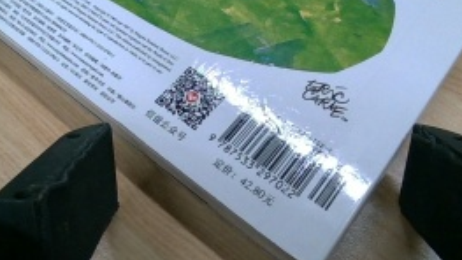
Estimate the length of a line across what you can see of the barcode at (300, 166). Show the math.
Actual size ≈ 3.2 cm
Edge pixels: (236, 119), (338, 194)
Size in the image = √((338 - 236)² + (194 - 119)²) = 127 px
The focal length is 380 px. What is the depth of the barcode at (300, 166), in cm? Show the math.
Distance = focal length · actual size / size in the image = 380 · 3.2 / 127 = 9.6 cm
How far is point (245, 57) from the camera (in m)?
0.109
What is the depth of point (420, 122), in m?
0.113
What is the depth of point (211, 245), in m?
0.099
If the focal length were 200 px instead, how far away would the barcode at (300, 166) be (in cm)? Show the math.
Distance = focal length · actual size / size in the image = 200 · 3.2 / 127 = 5.0 cm
